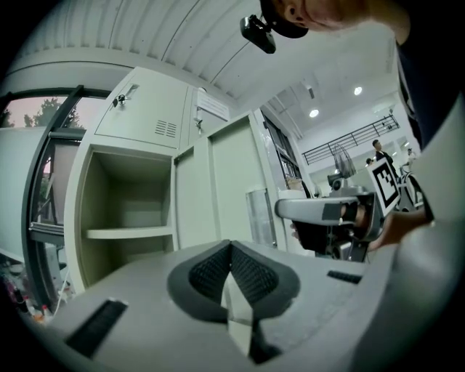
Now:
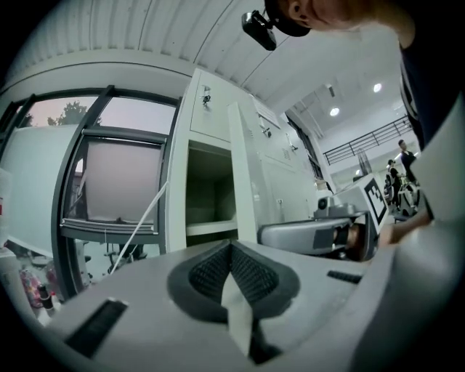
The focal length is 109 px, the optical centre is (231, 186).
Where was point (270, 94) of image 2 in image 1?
[242, 92]
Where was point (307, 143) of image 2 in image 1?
[286, 144]
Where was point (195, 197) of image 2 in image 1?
[139, 200]
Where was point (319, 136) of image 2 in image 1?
[298, 137]
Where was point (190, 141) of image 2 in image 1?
[93, 145]
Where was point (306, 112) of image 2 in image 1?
[285, 113]
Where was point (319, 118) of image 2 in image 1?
[298, 120]
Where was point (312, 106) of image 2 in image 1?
[291, 107]
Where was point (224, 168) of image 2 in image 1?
[150, 168]
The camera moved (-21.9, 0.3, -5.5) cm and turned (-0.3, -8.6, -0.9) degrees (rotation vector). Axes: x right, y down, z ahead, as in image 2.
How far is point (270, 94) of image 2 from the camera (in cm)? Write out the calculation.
In image 1: (242, 92)
Lens distortion: too large to triangulate
Estimated depth ≈ 139.2 cm
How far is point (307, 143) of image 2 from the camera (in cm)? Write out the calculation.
In image 1: (286, 144)
Lens distortion: too large to triangulate
Estimated depth ≈ 426.7 cm
